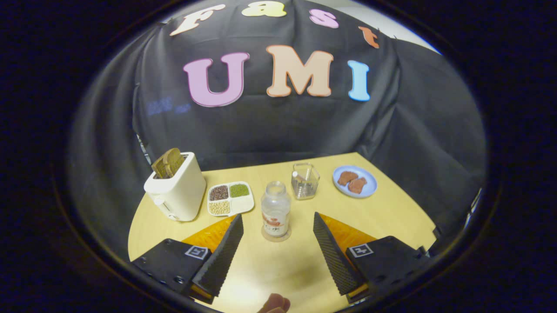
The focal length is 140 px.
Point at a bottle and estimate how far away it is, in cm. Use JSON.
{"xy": [275, 214], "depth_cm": 26.2}
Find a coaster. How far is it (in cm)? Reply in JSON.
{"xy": [275, 238], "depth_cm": 32.6}
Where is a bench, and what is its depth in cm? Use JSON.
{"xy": [391, 213], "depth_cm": 37.5}
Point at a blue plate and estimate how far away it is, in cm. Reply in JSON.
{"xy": [370, 181], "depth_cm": 52.4}
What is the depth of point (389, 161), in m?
0.938
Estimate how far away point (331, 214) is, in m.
0.411
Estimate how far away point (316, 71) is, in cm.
54.7
